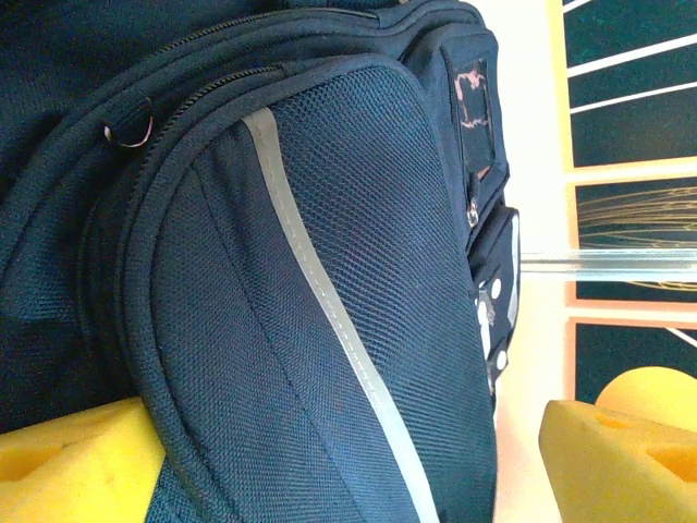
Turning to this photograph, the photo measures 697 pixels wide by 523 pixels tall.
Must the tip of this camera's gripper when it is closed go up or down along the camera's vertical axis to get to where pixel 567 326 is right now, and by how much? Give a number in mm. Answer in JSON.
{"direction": "down", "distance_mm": 74}

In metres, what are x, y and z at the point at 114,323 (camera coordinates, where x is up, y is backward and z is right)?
(-0.012, -0.090, -0.049)

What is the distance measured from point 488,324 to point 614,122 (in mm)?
316

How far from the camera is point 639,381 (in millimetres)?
669

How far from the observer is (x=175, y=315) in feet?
0.29

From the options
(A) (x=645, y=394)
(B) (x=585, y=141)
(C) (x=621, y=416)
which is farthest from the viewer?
(A) (x=645, y=394)

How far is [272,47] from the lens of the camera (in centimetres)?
12.7

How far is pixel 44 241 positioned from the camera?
0.301 ft

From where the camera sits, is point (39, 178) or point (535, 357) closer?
point (39, 178)

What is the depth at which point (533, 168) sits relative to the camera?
55.0 centimetres

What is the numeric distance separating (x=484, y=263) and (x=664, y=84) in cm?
29.7

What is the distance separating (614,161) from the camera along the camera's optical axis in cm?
51.5

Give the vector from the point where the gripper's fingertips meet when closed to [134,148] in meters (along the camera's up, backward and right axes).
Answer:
(0.062, -0.008, -0.052)

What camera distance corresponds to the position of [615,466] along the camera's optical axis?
70 millimetres

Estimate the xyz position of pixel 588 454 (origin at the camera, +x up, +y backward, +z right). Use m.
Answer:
(-0.035, -0.077, 0.044)

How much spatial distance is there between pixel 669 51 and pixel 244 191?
1.438 ft

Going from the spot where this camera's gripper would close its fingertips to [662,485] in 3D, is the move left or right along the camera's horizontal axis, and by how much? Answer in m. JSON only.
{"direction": "right", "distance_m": 0.043}

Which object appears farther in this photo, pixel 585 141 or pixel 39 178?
pixel 585 141

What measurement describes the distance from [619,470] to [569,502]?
0.066ft

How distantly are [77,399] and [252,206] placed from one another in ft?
0.19

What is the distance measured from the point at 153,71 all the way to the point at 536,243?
748 mm

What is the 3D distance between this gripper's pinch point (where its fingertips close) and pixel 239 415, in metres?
0.03

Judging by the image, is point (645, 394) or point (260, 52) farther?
point (645, 394)

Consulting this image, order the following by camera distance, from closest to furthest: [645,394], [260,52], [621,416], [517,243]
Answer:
[621,416] → [260,52] → [517,243] → [645,394]

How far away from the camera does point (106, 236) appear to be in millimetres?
93

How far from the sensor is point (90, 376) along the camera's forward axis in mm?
97

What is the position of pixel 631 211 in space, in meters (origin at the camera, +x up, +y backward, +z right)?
(0.074, -0.608, 0.405)
